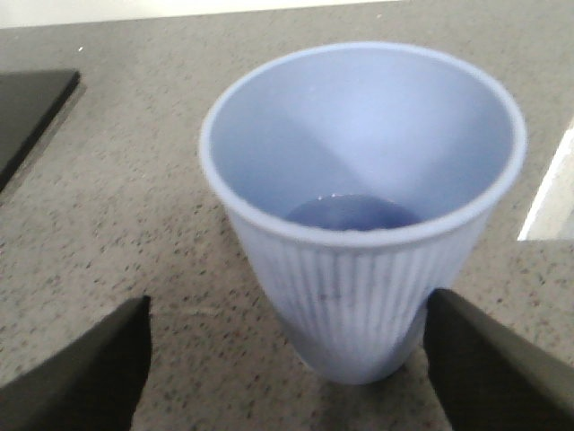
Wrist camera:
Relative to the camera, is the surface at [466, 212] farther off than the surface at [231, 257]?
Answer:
no
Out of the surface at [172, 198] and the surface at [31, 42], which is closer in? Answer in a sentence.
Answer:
In this photo, of the surface at [172, 198] and the surface at [31, 42], the one closer to the camera is the surface at [172, 198].
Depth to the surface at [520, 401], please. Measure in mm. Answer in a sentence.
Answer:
The distance between the camera and the surface at [520, 401] comes out to 76mm.
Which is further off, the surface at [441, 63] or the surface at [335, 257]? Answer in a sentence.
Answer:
Given the surface at [441, 63] and the surface at [335, 257], the farther one from the lens is the surface at [441, 63].
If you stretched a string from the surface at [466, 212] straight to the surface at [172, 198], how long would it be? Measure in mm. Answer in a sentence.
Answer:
Going straight from the surface at [466, 212] to the surface at [172, 198] covers 196mm.
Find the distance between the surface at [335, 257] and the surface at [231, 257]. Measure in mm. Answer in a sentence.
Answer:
The Euclidean distance from the surface at [335, 257] to the surface at [231, 257] measures 138mm.
